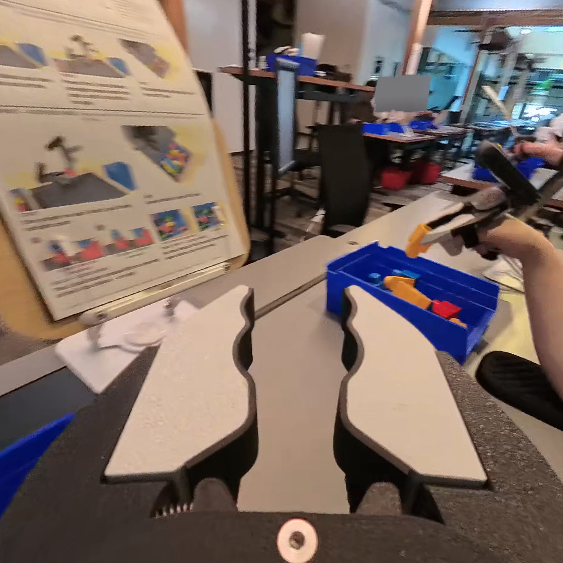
Of pixel (x=47, y=101) and the grey table at (x=292, y=397), the one nearer the lens is pixel (x=47, y=101).
The instruction board at (x=69, y=121) appears at a camera distance of 39 centimeters.
In this image, the depth of pixel (x=108, y=438) is roughly 7 centimeters.
For pixel (x=393, y=161) versus pixel (x=254, y=341), the deeper object is pixel (x=393, y=161).
Out of pixel (x=315, y=74) and pixel (x=236, y=3), the one further from the camera is pixel (x=236, y=3).
